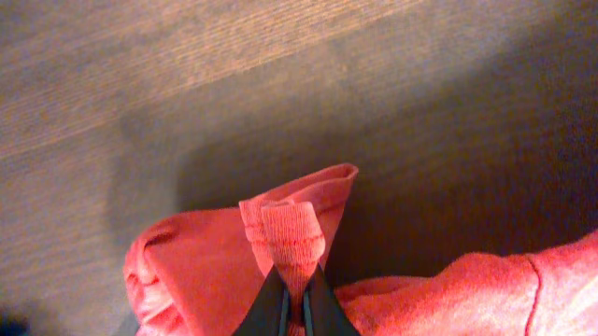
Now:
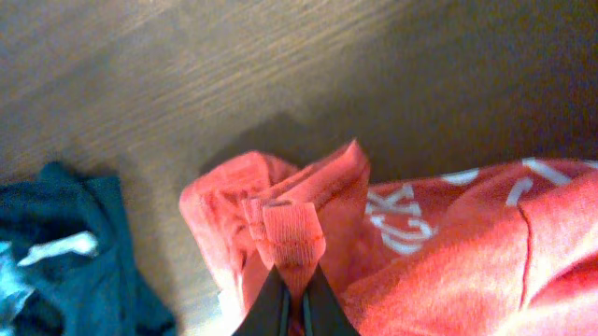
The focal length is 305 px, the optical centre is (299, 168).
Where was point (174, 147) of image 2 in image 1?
[107, 298]
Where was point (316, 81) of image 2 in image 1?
hidden
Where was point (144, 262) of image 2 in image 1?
out of view
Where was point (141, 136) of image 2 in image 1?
[60, 281]
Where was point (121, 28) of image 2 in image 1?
[23, 139]
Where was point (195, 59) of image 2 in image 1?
[135, 197]
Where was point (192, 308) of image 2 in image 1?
out of view
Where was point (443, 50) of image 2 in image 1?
[439, 231]
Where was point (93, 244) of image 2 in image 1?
out of view
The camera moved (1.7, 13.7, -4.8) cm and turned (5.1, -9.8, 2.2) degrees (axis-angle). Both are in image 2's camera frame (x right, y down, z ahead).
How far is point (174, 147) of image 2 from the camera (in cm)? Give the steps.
Same point in image 1: (107, 298)
Lens distortion: small
Without the rotation = (107, 298) rotated by (-5.1, 9.8, -2.2) degrees = (172, 325)
Shift in y = 325 - 147 = 178 px
Pixels from centre = 325 - 168 = 157 px
Depth = (focal length * move down - pixels from centre * move ahead) / shift = (305 * 13.7 - 157 * (-4.8)) / 178 = (4178.5 - (-753.6)) / 178 = 4932.1 / 178 = 27.7 cm
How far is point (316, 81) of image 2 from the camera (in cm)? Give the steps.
Same point in image 1: hidden, so can't triangulate
Estimated depth ≈ 24.0 cm
